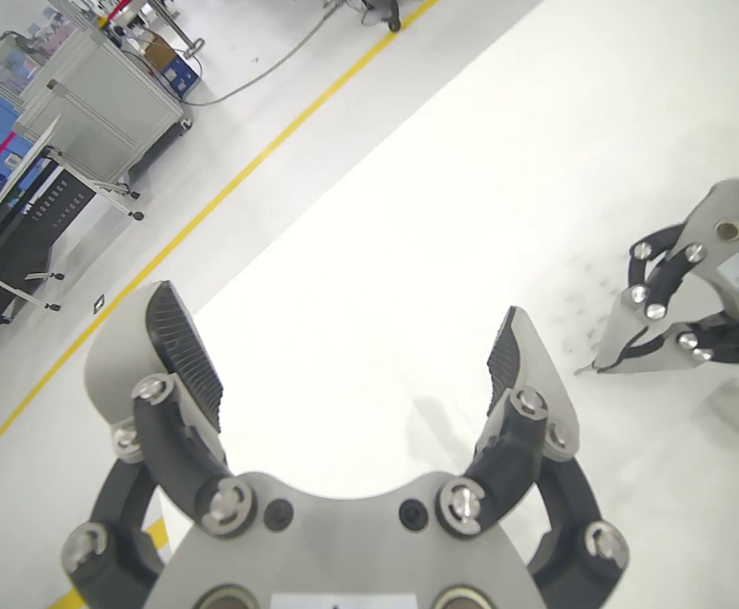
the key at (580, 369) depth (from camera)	26.1 centimetres.
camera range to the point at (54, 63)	187.3 centimetres.
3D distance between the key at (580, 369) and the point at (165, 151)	331.0 centimetres.
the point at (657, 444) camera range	22.8 centimetres.
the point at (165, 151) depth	257.9 centimetres.
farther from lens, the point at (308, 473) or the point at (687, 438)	The point at (308, 473).
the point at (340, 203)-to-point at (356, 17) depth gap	165.5 centimetres.
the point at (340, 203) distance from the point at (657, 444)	40.5 centimetres.
